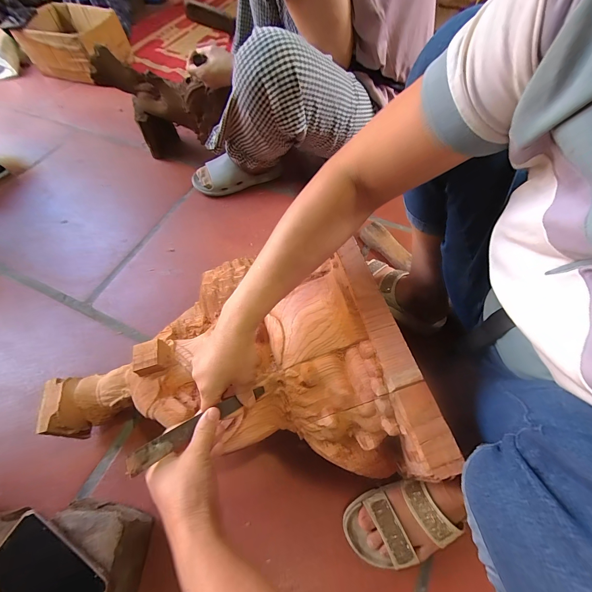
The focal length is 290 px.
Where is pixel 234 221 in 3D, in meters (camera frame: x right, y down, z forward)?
(-0.160, -0.195, 0.763)

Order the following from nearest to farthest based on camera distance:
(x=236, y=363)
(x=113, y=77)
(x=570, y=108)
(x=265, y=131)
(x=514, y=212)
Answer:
(x=570, y=108) < (x=514, y=212) < (x=236, y=363) < (x=265, y=131) < (x=113, y=77)

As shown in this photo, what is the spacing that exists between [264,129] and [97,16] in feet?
3.774

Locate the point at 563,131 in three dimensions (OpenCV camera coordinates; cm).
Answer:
(15.5, -9.5, 16.9)

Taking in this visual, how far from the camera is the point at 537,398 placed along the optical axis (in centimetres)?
21.6

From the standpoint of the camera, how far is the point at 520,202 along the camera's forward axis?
23.8 centimetres

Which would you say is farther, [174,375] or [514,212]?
[174,375]

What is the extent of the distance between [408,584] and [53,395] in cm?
60.0

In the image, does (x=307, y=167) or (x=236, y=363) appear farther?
(x=307, y=167)

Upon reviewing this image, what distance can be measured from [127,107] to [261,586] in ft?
4.128

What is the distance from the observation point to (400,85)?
60.7 centimetres

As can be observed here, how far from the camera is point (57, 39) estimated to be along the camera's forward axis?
970 millimetres

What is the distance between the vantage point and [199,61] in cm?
62.4

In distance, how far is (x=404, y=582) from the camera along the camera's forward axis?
0.437 metres

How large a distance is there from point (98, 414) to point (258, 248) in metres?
0.451

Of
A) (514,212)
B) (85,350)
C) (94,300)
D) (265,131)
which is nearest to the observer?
(514,212)

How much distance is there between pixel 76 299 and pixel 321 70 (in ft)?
2.170

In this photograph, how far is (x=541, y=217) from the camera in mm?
209

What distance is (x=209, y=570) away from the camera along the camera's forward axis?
210mm

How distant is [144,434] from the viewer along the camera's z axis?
0.498m

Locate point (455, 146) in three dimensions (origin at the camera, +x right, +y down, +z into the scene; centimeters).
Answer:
(12.4, -11.7, 22.8)

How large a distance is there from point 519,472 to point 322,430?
0.227 metres

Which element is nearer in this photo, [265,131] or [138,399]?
[138,399]
